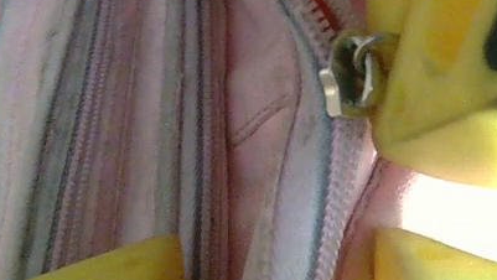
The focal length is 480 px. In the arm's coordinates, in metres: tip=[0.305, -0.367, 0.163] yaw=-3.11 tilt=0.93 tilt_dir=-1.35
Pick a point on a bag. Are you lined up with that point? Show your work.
Bag: at (103, 25)
Where the gripper would land if it went straight down: (277, 257)
Offset right in the image ≈ -0.049 m
Offset up in the image ≈ 0.064 m
Image right, in the arm's axes = (cos(yaw), sin(yaw)) = (cos(-3.11), sin(-3.11)) = (-1.000, -0.032)
Image up, in the arm's axes = (-sin(yaw), cos(yaw)) = (0.032, -1.000)
Move = offset right × image right + offset up × image up = -0.049 × (-1.000, -0.032) + 0.064 × (0.032, -1.000) = (0.051, -0.062) m
New position = tip + move = (0.305, -0.367) + (0.051, -0.062) = (0.356, -0.429) m
Distance to move = √(0.051² + (-0.062)²) = 0.080 m
Lined up (within 0.02 m)? 0.080 ≥ 0.02, so no
